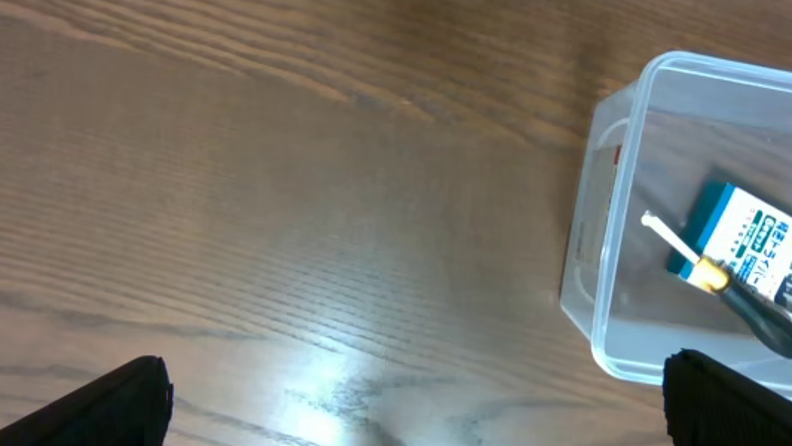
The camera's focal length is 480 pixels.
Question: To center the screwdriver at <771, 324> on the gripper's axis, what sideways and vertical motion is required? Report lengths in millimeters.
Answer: right: 247 mm / down: 161 mm

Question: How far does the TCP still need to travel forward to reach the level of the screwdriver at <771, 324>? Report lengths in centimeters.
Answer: around 20.4 cm

